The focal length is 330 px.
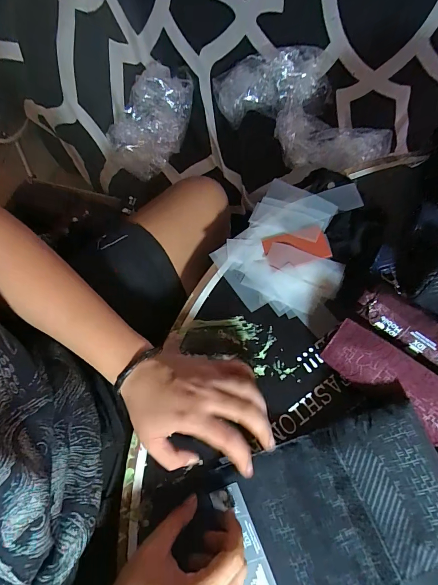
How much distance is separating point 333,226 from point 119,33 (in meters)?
0.905

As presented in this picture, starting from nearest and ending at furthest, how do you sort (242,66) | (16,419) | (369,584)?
(16,419), (369,584), (242,66)

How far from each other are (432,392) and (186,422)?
248 mm

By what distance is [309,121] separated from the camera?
0.894 meters

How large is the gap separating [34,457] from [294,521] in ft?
0.798

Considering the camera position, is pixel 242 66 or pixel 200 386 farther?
pixel 242 66

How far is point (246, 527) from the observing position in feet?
1.093

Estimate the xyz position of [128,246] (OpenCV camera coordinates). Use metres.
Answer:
(-0.130, -0.066, 0.483)

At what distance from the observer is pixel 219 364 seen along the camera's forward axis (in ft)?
1.176

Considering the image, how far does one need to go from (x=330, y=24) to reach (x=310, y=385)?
3.046ft

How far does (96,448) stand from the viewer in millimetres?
328

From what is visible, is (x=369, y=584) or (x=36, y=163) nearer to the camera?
(x=369, y=584)

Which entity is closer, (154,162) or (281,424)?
(281,424)

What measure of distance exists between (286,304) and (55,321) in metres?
0.275

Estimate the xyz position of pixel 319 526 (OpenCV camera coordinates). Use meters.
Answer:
(0.097, 0.225, 0.322)

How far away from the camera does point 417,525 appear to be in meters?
0.307

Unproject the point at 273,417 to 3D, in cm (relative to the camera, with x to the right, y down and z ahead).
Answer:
(6.4, 14.6, 39.0)

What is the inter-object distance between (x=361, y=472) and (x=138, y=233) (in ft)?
1.324

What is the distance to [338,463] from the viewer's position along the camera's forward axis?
0.339 m

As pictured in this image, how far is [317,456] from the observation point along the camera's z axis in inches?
13.65

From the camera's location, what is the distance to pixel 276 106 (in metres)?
0.902

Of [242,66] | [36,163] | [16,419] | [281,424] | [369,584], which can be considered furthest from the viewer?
[36,163]

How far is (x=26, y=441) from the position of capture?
0.270m
